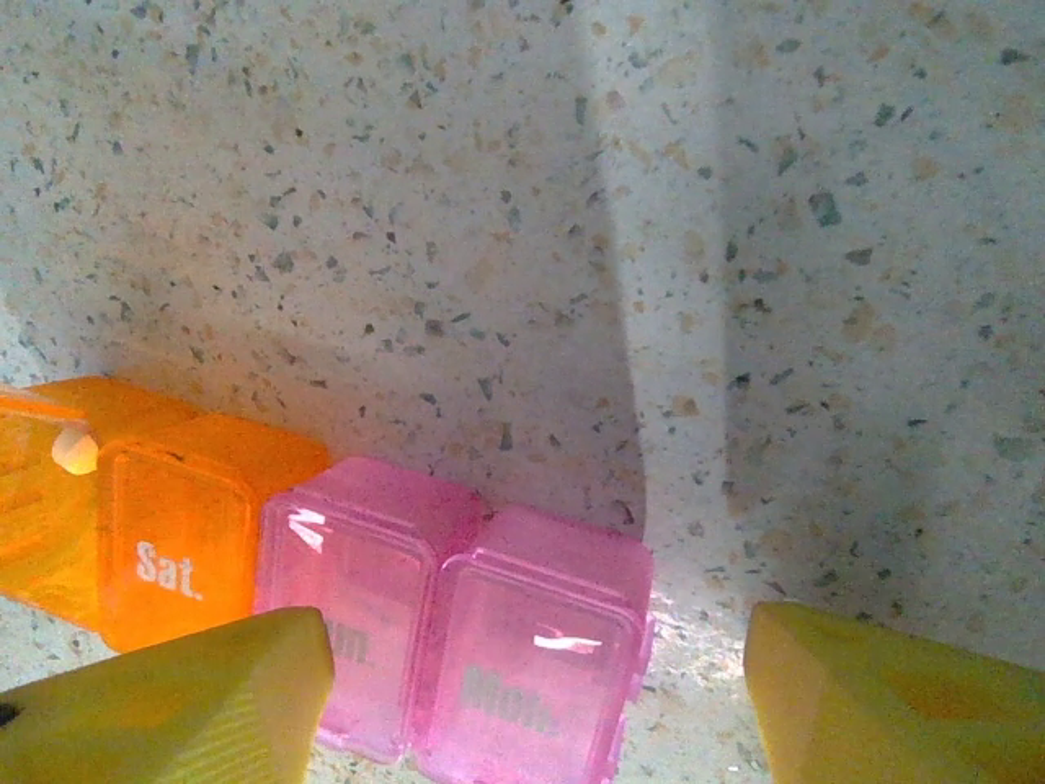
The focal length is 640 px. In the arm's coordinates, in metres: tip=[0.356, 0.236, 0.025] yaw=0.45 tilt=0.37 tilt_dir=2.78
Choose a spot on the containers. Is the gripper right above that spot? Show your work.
Containers: at (441, 613)
Going straight down, the gripper lands at: (534, 636)
Offset right in the image: about -0.011 m
Offset up in the image: about 0.007 m
Image right, in the arm's axes = (cos(yaw), sin(yaw)) = (cos(0.45), sin(0.45)) = (0.900, 0.435)
Image up, in the arm's axes = (-sin(yaw), cos(yaw)) = (-0.435, 0.900)
Move = offset right * image right + offset up * image up = -0.011 * (0.900, 0.435) + 0.007 * (-0.435, 0.900) = (-0.013, 0.002) m
New position = tip + move = (0.356, 0.236) + (-0.013, 0.002) = (0.343, 0.238) m
Length of the move = sqrt((-0.013)^2 + 0.002^2) = 0.013 m
Lined up (within 0.02 m)? 0.013 < 0.02, so yes
